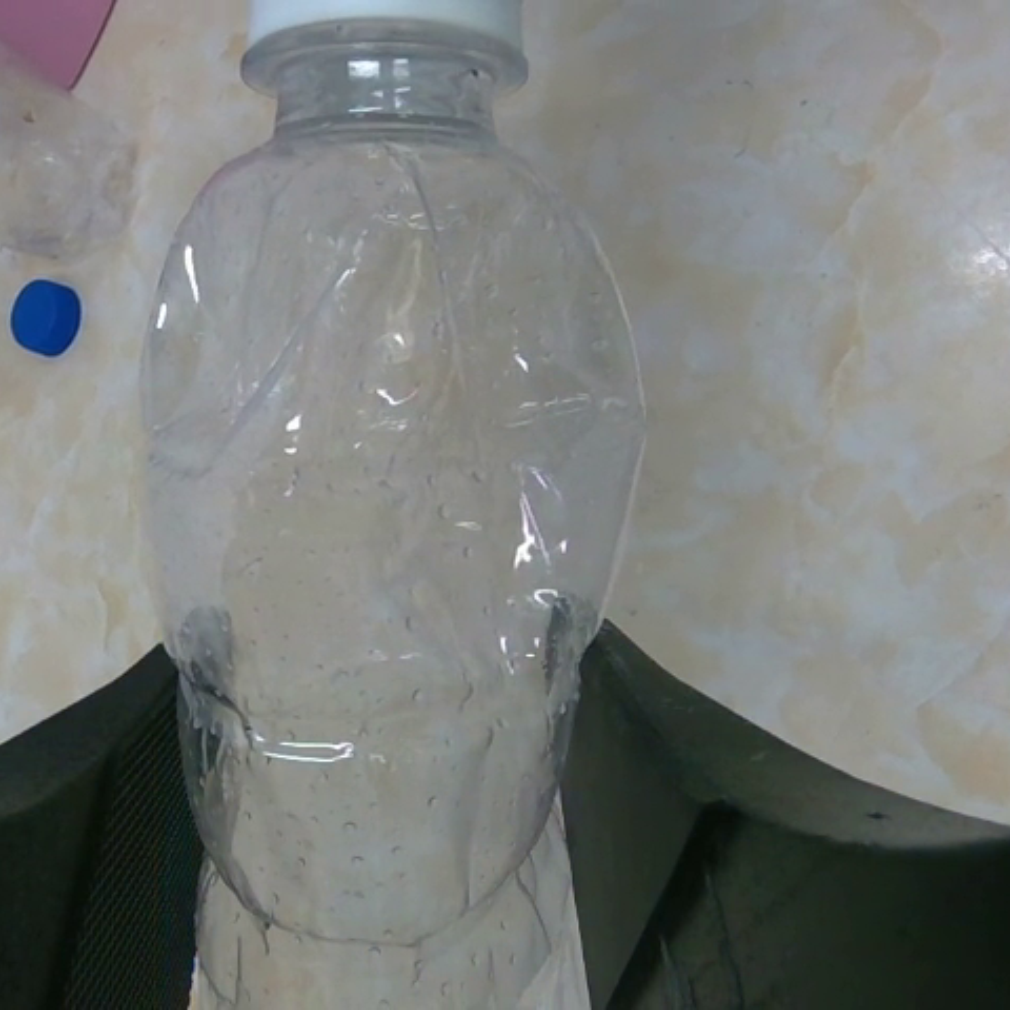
Q1. Give me the width of the blue cap, please.
A1. 3.0 cm

